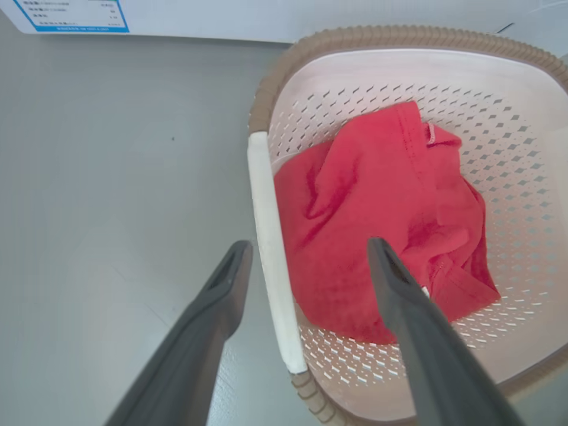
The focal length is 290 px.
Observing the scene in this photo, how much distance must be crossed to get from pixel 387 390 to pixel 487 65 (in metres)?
0.249

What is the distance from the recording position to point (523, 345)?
20.6 centimetres

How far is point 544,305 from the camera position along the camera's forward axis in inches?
9.06

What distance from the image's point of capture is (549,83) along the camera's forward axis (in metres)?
0.202

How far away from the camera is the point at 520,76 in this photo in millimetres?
204

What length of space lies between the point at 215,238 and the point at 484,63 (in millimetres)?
255

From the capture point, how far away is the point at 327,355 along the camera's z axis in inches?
8.17

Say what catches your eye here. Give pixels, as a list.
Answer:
- white handle bar [271, 254]

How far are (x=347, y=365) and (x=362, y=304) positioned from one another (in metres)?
0.047

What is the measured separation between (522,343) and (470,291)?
53 mm

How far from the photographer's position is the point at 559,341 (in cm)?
20.0

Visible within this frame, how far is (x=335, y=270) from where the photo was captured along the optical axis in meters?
0.230

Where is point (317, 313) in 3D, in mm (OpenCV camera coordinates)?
(28, 84, 238)

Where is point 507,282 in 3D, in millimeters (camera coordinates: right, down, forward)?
(223, 70, 262)

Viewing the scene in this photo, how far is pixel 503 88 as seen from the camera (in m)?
0.212
